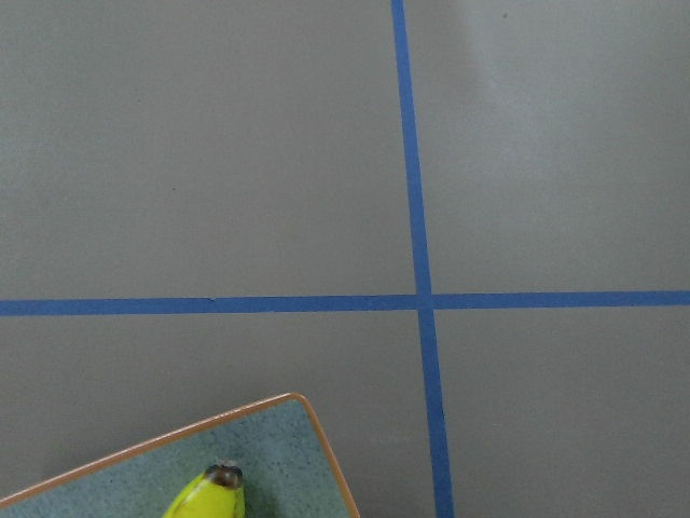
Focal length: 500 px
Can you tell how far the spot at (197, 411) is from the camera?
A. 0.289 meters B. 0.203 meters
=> A
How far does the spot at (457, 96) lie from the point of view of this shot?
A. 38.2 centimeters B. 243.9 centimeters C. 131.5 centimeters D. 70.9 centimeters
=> A
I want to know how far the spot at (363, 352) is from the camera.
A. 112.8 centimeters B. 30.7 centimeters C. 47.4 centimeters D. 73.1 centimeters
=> B
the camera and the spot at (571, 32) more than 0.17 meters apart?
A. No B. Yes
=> B
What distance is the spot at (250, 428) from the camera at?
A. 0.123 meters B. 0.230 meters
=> B
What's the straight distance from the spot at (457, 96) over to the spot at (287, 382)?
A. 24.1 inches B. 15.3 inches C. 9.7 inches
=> C
